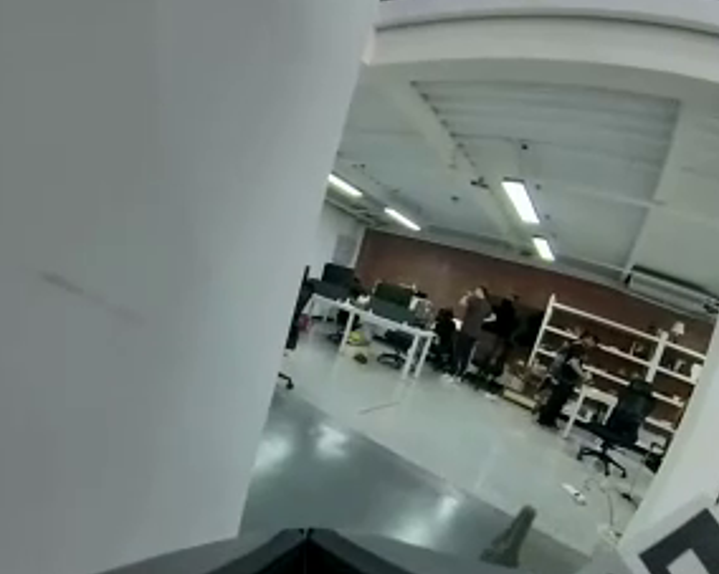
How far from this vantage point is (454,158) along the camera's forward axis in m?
3.829

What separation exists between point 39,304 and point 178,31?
160 millimetres

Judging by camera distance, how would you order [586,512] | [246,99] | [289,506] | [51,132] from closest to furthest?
[51,132], [246,99], [289,506], [586,512]

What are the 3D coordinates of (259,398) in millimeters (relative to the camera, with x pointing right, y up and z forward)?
(-81, -90, 291)

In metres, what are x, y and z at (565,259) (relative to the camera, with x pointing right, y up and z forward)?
(3.034, 0.462, 5.420)

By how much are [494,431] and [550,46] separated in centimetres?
353.9

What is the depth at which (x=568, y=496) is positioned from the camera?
2.835 m

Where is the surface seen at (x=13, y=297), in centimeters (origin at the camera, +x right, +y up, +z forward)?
(-15.7, 0.1, 13.4)

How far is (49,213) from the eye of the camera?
0.143 meters

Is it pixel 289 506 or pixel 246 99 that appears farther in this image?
pixel 289 506

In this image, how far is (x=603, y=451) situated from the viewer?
3966 millimetres

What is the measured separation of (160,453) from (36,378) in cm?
10.5

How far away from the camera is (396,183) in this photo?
17.318ft

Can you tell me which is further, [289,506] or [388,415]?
[388,415]

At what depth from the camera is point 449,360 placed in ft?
18.189

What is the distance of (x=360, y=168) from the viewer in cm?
507.5

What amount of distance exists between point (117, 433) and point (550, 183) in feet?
13.902

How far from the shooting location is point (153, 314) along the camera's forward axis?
0.657 feet

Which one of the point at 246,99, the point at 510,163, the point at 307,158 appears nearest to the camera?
the point at 246,99

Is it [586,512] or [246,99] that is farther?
[586,512]

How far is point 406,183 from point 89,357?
5.233 m

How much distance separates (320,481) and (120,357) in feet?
5.397

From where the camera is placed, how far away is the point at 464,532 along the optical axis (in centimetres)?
147.0
